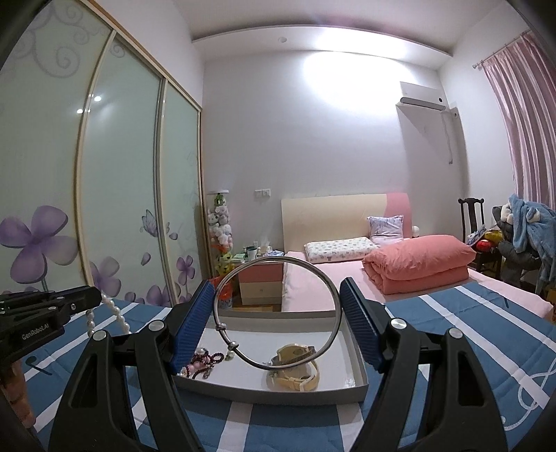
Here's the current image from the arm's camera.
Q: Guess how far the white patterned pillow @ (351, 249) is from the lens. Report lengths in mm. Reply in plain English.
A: The white patterned pillow @ (351, 249) is at a depth of 1800 mm.
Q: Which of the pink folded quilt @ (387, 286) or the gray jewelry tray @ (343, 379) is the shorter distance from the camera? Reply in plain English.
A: The pink folded quilt @ (387, 286) and the gray jewelry tray @ (343, 379) differ in depth, and the closer of them is the gray jewelry tray.
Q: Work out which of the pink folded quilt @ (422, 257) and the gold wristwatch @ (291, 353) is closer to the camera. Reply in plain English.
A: In this photo, of the pink folded quilt @ (422, 257) and the gold wristwatch @ (291, 353), the one closer to the camera is the gold wristwatch.
